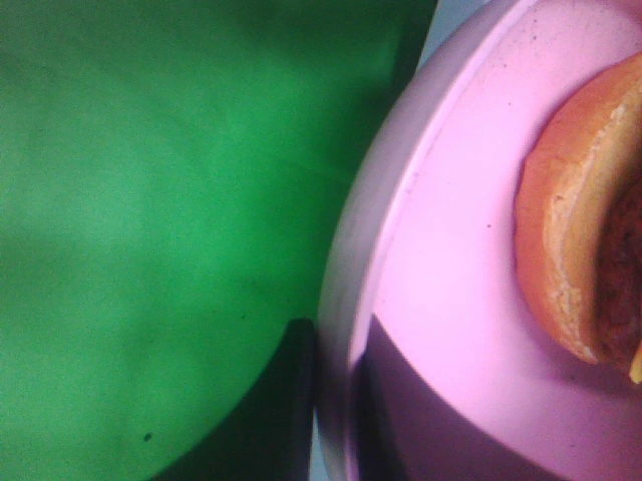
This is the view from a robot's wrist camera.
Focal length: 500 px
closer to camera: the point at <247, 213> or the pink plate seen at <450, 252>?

pink plate seen at <450, 252>

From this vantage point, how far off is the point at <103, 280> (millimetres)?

166

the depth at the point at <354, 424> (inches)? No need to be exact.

3

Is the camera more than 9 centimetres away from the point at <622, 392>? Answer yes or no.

Yes.

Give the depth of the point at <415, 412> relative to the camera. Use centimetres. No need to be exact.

8

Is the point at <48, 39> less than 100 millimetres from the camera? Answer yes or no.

No.

